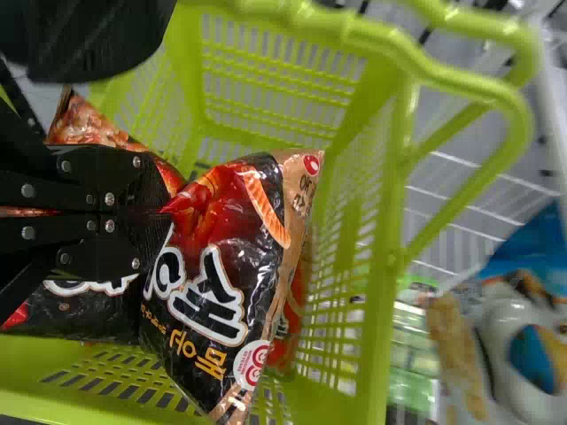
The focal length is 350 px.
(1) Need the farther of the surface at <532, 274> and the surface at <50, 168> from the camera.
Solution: surface at <532, 274>
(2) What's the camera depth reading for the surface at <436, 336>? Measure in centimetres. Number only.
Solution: 41.1
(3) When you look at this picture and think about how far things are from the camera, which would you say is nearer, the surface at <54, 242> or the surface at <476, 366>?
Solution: surface at <54, 242>
